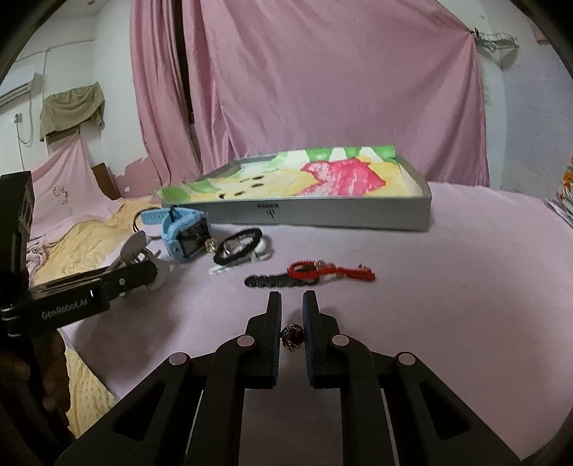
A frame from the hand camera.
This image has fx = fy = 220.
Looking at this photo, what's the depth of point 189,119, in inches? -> 48.8
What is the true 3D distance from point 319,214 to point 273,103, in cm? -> 96.2
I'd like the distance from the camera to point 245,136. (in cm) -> 98.5
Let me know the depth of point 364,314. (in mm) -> 129
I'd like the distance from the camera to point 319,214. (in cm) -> 21.2
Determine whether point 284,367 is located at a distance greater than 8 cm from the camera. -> yes
